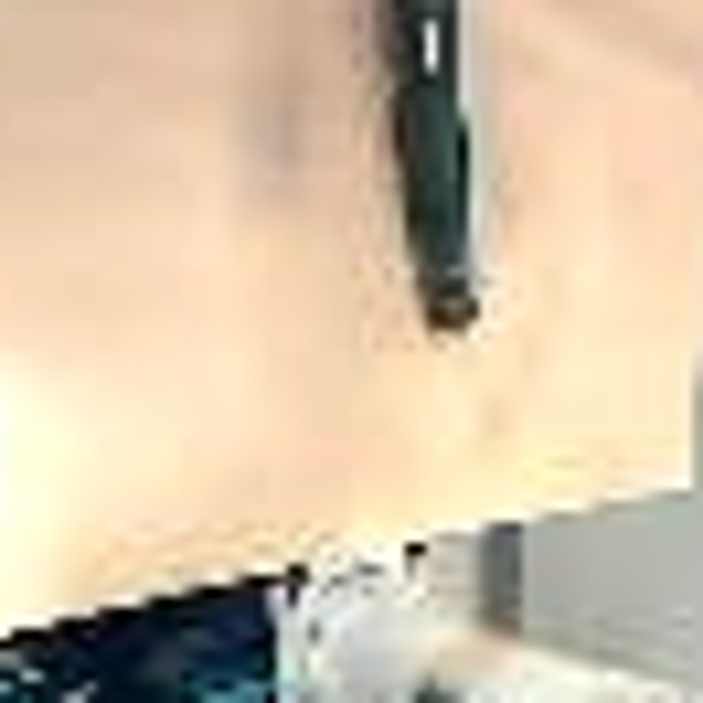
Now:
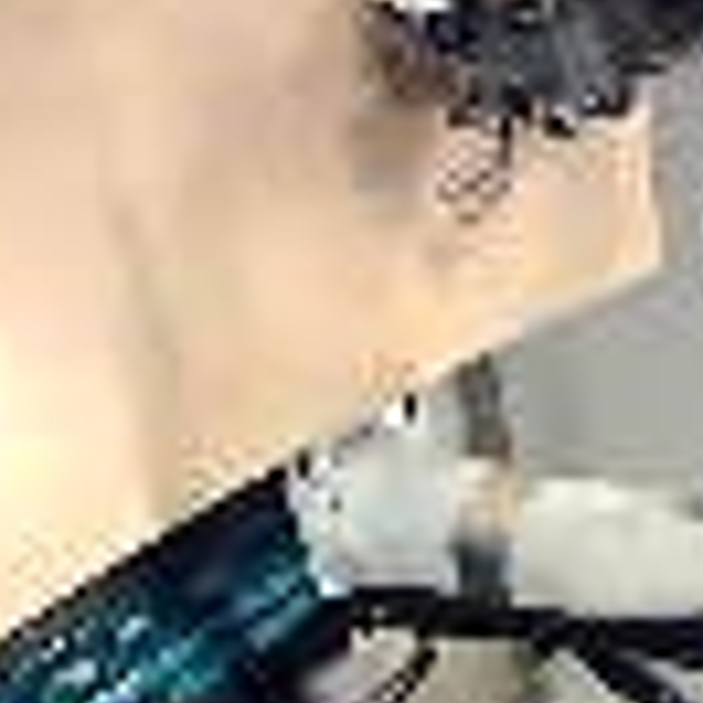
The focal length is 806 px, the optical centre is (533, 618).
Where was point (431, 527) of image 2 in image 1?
[401, 676]
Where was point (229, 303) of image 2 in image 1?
[261, 404]
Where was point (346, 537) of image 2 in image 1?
[315, 669]
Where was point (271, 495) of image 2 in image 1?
[255, 601]
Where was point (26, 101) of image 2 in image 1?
[126, 159]
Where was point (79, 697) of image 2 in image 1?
out of view
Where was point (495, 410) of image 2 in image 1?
[511, 608]
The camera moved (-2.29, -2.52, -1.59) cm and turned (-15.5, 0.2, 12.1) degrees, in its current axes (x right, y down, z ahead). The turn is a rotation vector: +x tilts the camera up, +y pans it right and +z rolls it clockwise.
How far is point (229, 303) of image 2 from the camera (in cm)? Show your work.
Same point in image 1: (261, 404)
Lens distortion: too large to triangulate
Estimated depth ≈ 40.9 cm
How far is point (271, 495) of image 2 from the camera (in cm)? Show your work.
Same point in image 1: (255, 601)
Lens distortion: too large to triangulate
Estimated depth ≈ 51.6 cm
